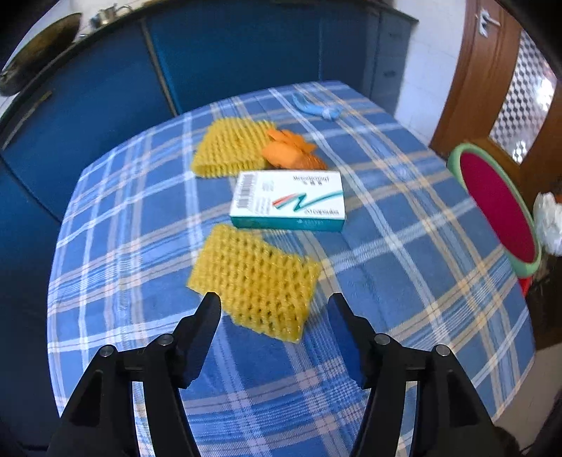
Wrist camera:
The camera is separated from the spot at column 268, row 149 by 18.0cm.
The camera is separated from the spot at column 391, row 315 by 13.3cm.
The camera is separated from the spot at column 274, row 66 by 43.9cm.
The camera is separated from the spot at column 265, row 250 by 15.0cm.
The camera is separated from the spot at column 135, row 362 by 6.4cm.
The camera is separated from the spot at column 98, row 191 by 23.7cm.
